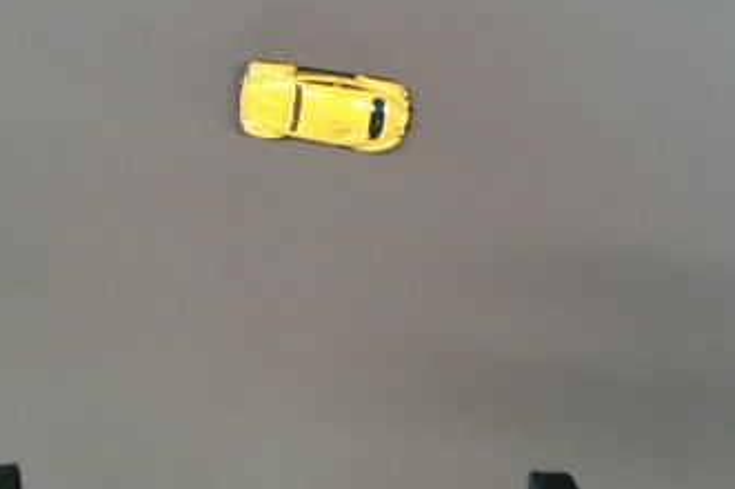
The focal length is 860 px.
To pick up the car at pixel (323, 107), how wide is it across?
about 5 cm

